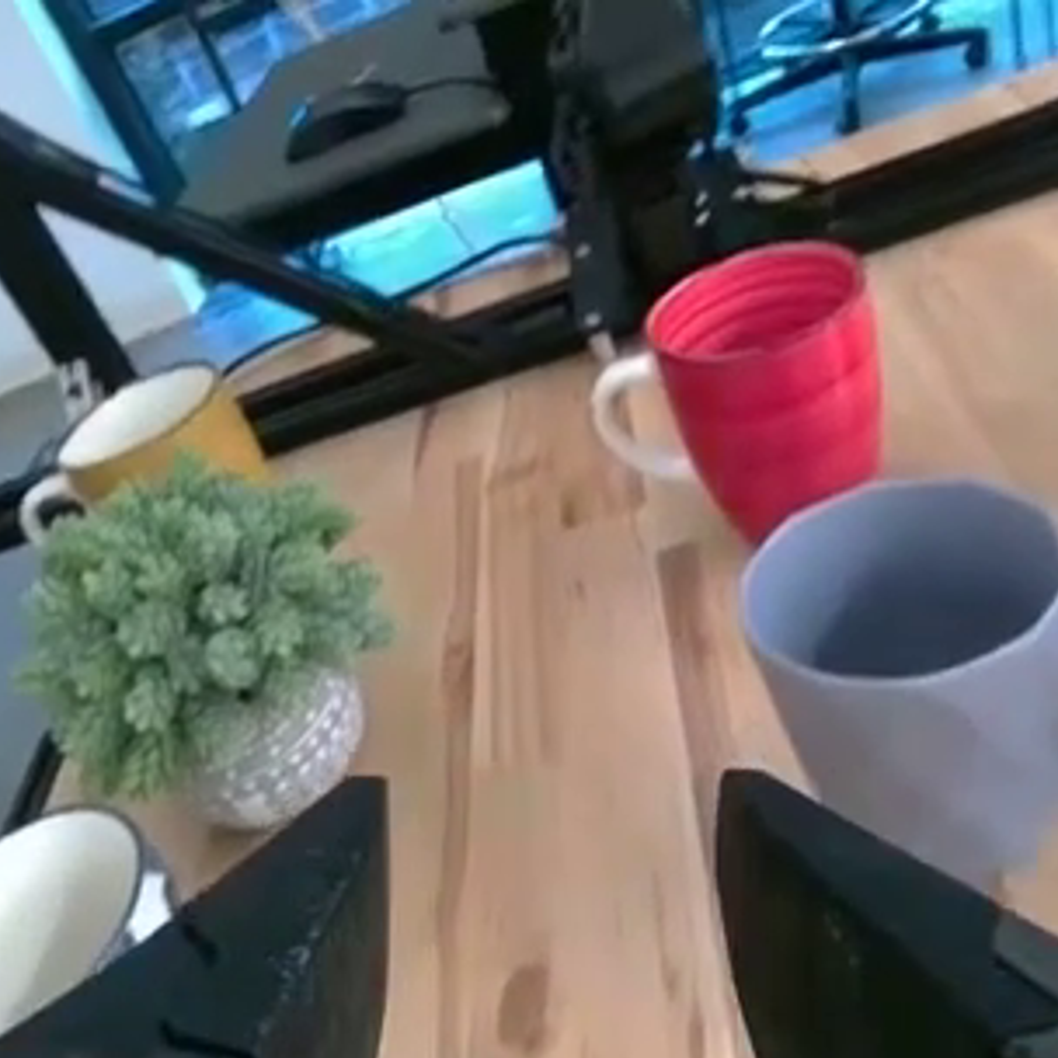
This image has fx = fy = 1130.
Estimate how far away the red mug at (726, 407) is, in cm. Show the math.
True span: about 11.3 cm
Edges: (628, 464), (872, 323)
Span in pixels = sqrt((872 - 628)^2 + (464 - 323)^2) = 282 px
Distance from the camera = focal length * true span / span in pixels = 1130 * 11.3 / 282 = 45.3 cm
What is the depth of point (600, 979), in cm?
36.7
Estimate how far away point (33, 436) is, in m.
3.465
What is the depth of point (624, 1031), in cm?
35.0
